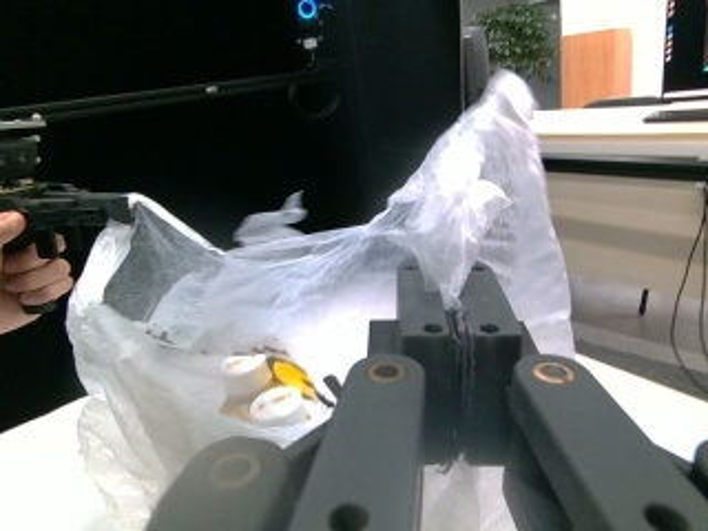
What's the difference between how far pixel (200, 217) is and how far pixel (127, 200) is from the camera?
Around 1.07 m.
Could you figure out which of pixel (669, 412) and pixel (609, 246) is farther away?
Pixel (609, 246).
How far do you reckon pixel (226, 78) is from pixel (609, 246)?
Around 1.29 m.
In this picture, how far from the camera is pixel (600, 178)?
Around 1.42 m.
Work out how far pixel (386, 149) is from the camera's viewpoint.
Around 1.60 m.
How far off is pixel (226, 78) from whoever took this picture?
Around 1.45 m.
